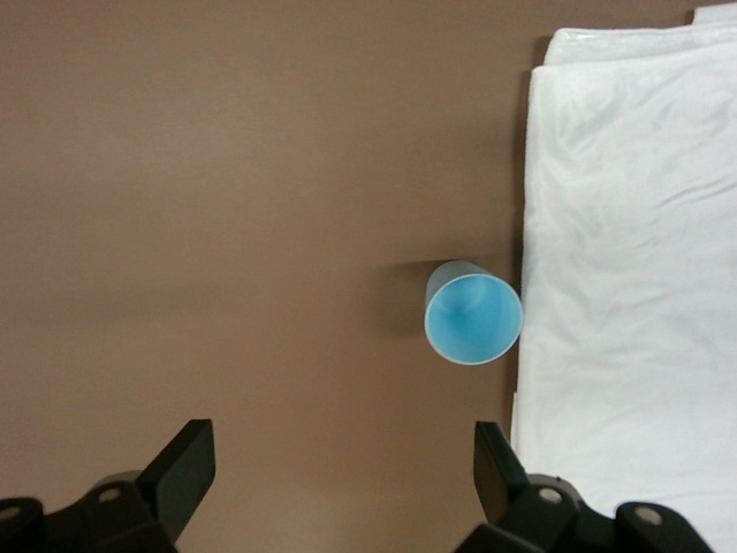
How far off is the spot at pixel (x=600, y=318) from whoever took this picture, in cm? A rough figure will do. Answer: 43 cm.
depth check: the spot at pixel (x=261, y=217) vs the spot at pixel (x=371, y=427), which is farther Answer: The spot at pixel (x=371, y=427).
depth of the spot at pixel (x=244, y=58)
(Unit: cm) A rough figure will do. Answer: 37 cm.
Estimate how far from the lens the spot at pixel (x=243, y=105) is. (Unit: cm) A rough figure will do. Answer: 38 cm.
